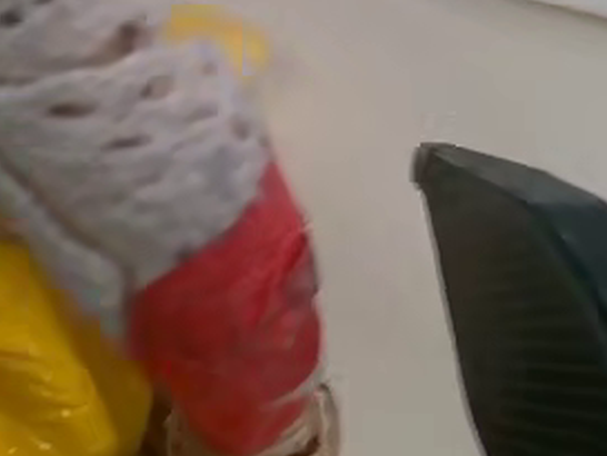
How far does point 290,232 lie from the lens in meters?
0.092

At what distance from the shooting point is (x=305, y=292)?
3.85 inches

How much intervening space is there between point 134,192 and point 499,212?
34mm

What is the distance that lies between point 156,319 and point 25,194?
0.019 metres

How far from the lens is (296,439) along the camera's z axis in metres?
0.114

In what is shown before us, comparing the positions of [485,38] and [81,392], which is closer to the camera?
[81,392]

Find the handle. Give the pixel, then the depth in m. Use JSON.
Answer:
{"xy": [103, 136], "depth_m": 0.075}

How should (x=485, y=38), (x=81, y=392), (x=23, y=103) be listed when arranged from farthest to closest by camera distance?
(x=485, y=38), (x=81, y=392), (x=23, y=103)

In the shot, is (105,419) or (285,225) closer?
(285,225)

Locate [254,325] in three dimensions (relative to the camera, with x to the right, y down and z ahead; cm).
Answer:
(-0.5, 1.0, 9.3)

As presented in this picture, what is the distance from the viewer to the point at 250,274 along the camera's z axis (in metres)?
0.089

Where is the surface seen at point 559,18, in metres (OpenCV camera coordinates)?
(0.103, -0.086, 0.373)

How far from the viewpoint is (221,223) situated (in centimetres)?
8.5

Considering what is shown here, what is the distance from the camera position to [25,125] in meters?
0.072

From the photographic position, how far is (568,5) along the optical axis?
37.1cm

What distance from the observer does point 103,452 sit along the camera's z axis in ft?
0.621
